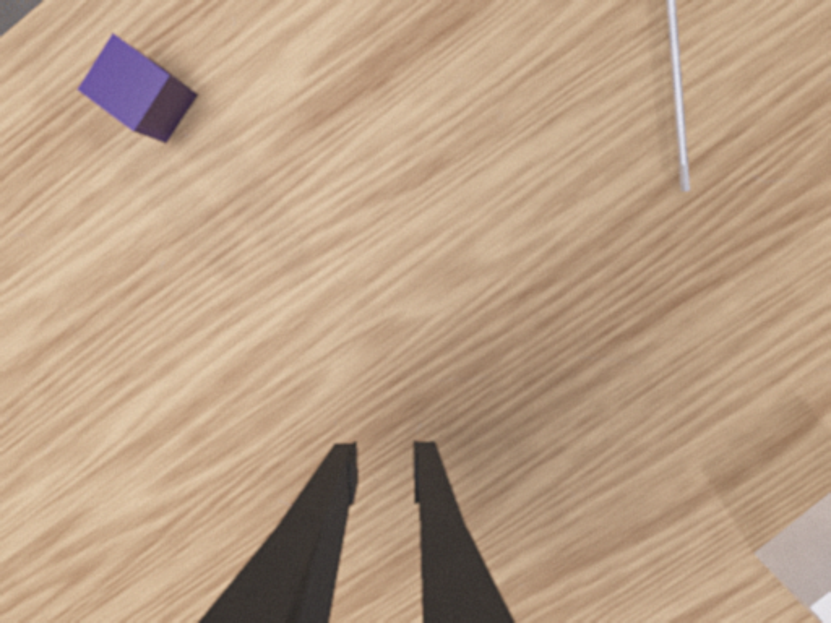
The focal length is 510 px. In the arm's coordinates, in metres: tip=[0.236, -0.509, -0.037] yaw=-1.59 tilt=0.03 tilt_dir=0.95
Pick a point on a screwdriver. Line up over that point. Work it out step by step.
Screwdriver: pixel (677, 93)
Where the gripper would land: (393, 412)
Offset right in the image ≈ 0.109 m
Offset up in the image ≈ 0.124 m
Image right, in the arm's axes = (cos(yaw), sin(yaw)) = (cos(-1.59), sin(-1.59)) = (-0.019, -1.000)
Image up, in the arm's axes = (-sin(yaw), cos(yaw)) = (1.000, -0.019)
Move = offset right × image right + offset up × image up = 0.109 × (-0.019, -1.000) + 0.124 × (1.000, -0.019) = (0.122, -0.111) m
Target = tip + move = (0.236, -0.509) + (0.122, -0.111) = (0.358, -0.620) m
Distance to move = √(0.122² + (-0.111)²) = 0.165 m
Lined up before moving (within 0.02 m)? 0.165 ≥ 0.02, so no
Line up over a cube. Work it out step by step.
Cube: pixel (137, 90)
Where the gripper would land: (393, 412)
Offset right in the image ≈ -0.085 m
Offset up in the image ≈ 0.125 m
Image right, in the arm's axes = (cos(yaw), sin(yaw)) = (cos(-1.59), sin(-1.59)) = (-0.019, -1.000)
Image up, in the arm's axes = (-sin(yaw), cos(yaw)) = (1.000, -0.019)
Move = offset right × image right + offset up × image up = -0.085 × (-0.019, -1.000) + 0.125 × (1.000, -0.019) = (0.127, 0.083) m
Target = tip + move = (0.236, -0.509) + (0.127, 0.083) = (0.363, -0.426) m
Distance to move = √(0.127² + 0.083²) = 0.152 m
Lined up before moving (within 0.02 m)? 0.152 ≥ 0.02, so no
